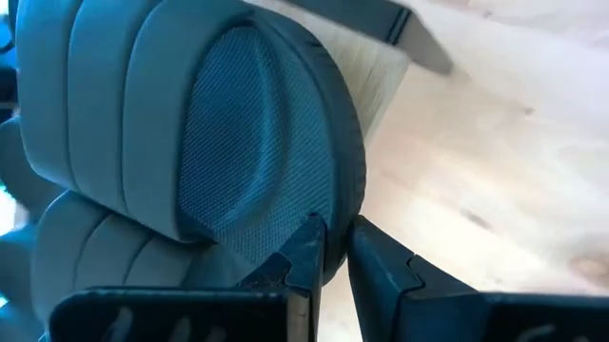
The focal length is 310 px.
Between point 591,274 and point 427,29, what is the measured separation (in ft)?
0.677

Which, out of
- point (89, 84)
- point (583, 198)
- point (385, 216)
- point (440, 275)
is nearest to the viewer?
point (440, 275)

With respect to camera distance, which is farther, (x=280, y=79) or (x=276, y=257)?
(x=280, y=79)

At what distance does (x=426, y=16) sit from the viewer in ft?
0.740

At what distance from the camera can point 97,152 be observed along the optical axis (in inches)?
5.71

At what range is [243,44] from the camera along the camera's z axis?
111 mm

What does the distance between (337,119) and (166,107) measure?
72 millimetres

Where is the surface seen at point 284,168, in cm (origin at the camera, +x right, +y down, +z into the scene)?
(-0.8, -0.2, 11.2)

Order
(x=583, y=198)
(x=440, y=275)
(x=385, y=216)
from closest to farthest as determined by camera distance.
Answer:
(x=440, y=275) → (x=583, y=198) → (x=385, y=216)

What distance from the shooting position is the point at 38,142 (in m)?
0.158

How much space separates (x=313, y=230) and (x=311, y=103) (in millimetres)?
43

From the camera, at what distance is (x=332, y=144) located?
0.334 ft

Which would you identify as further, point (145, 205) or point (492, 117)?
point (492, 117)

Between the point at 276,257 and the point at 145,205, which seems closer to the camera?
the point at 276,257

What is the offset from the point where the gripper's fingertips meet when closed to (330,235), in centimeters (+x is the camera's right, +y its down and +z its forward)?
(-0.2, 0.1, -1.0)

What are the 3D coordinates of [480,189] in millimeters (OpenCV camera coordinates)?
(131, 12, 231)

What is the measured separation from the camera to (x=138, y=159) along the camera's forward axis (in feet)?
0.445

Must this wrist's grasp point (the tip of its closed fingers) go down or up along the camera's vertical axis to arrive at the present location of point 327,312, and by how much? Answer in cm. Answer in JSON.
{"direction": "down", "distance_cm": 12.2}

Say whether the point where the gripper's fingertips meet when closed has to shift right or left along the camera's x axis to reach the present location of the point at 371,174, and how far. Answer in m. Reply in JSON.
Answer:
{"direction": "right", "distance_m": 0.046}

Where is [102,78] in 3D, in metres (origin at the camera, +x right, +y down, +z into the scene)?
(-0.090, -0.042, 0.134)

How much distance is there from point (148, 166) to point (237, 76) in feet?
0.191

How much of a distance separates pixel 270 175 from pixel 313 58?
0.044 metres

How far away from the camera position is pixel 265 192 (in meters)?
0.117

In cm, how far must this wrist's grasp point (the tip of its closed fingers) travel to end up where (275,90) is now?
5.3

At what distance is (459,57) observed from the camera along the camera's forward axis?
0.726 ft

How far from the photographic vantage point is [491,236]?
233 mm

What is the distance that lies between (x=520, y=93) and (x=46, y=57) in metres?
0.278
